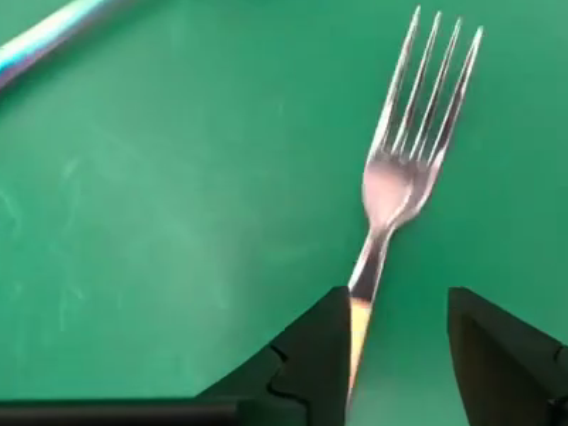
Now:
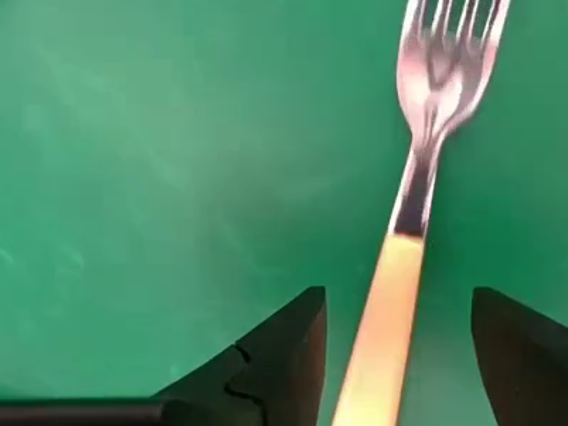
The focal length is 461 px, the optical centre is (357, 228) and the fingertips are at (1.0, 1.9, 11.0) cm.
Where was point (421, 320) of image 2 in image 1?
[364, 368]
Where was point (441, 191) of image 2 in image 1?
[388, 268]
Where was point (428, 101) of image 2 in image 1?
[385, 199]
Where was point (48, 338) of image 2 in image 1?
[43, 361]
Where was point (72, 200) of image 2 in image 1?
[91, 246]
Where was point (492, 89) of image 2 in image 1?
[433, 196]
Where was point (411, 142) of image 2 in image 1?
[369, 229]
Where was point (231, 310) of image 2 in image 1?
[212, 348]
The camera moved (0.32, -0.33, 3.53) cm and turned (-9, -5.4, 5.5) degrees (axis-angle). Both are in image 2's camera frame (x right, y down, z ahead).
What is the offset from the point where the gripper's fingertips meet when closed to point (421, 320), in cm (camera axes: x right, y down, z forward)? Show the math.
Same point in image 1: (364, 368)
Lens distortion: small
With the camera's turn undone = (364, 368) rotated by (9, 5.4, -5.5) degrees = (416, 289)
Shift in y = 289 - 320 = -31 px
Pixels from centre = 289 - 228 = 61 px
Depth = (focal length * move down - pixels from centre * move ahead) / shift = (461 * (-0.33) - 61 * 3.53) / (-31) = (-152.13 - 215.33) / (-31) = -367.46 / (-31) = 11.9 cm
Right of the camera = (x - centre x) * depth / focal length = (421 - 357) * 11.9 / 461 = 1.7 cm
Down from the camera = (y - centre y) * depth / focal length = (320 - 228) * 11.9 / 461 = 2.4 cm
From the fingertips = (right, down, depth) - fingertips = (1.7, 2.4, 11.9) - (1.0, 1.9, 11.0) = (0.7, 0.5, 0.9) cm
Between the fingers? maybe
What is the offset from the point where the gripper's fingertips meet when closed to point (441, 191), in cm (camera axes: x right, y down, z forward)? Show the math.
Same point in image 1: (388, 268)
Lens distortion: small
With the camera's turn undone = (388, 268) rotated by (9, 5.4, -5.5) degrees = (432, 190)
Shift in x = 432 - 441 = -9 px, too small to triangulate
Depth: about 11.3 cm
Right of the camera = (x - centre x) * depth / focal length = (441 - 357) * 11.3 / 461 = 2.1 cm
Down from the camera = (y - centre y) * depth / focal length = (191 - 228) * 11.3 / 461 = -0.9 cm
From the fingertips = (right, down, depth) - fingertips = (2.1, -0.9, 11.3) - (1.0, 1.9, 11.0) = (1.1, -2.8, 0.3) cm
Between the fingers? no
